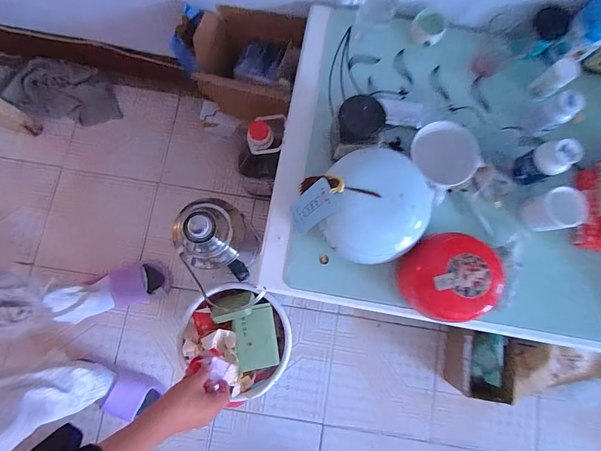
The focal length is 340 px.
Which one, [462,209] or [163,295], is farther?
[163,295]

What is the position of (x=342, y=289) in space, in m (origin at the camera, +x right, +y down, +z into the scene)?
(0.071, 0.107, 0.563)

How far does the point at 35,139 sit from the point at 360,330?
111.5 cm

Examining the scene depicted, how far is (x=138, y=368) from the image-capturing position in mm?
922

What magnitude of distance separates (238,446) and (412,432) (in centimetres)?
46.8

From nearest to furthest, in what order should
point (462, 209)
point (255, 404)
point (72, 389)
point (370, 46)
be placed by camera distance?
point (462, 209) → point (370, 46) → point (72, 389) → point (255, 404)

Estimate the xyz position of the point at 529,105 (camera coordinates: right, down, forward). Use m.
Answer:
(0.416, -0.218, 0.615)

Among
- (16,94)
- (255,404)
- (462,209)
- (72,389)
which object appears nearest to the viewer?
(462,209)

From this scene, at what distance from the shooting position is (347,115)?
0.515m

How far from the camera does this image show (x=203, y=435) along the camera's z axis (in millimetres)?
919

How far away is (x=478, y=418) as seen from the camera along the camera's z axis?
0.918 metres

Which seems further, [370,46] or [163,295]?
[163,295]

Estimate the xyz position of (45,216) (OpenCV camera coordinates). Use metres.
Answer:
(-0.741, -0.025, 0.983)

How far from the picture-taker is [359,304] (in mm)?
566

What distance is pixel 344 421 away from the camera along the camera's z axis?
0.922 meters

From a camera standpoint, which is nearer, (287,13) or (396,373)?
(287,13)

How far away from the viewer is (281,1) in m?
0.693

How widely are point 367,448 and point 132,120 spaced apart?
116.6cm

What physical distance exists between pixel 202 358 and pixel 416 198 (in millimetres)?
456

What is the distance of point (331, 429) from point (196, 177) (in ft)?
2.692

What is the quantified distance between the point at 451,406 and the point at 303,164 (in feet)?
2.607

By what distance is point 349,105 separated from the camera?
51.4 cm

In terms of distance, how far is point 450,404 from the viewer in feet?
3.028
